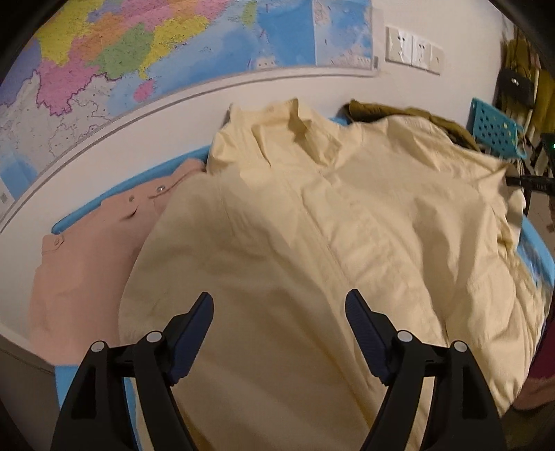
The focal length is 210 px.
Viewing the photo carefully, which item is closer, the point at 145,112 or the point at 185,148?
the point at 145,112

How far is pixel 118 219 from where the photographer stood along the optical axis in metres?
0.21

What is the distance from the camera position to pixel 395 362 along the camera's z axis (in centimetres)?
6.1

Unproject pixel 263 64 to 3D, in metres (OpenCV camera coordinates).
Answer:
(-0.020, -0.247, 0.231)

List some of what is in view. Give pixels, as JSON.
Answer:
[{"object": "pink garment", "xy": [90, 256]}]

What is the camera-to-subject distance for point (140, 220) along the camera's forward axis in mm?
201

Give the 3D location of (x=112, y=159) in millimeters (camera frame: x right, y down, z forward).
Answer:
(-247, -116, 233)

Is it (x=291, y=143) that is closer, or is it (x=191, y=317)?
(x=191, y=317)

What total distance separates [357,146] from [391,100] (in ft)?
0.69

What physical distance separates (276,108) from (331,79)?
11.1 cm

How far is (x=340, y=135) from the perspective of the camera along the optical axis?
0.27 metres

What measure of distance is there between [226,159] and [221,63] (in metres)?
0.15

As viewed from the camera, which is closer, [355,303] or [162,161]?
[355,303]

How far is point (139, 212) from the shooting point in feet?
0.69

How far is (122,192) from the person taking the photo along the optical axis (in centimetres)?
25.7

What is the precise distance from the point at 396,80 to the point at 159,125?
0.45 m

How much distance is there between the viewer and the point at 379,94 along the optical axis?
1.032ft

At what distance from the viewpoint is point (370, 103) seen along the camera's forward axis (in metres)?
0.32
